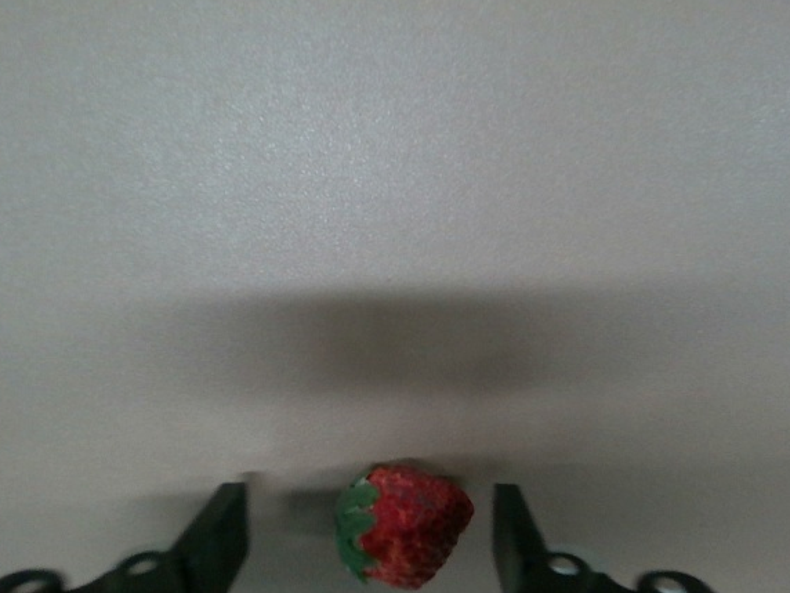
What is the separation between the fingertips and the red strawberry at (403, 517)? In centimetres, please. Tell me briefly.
Measured at the fingertips, my distance to the red strawberry at (403, 517) is 2.7 cm.
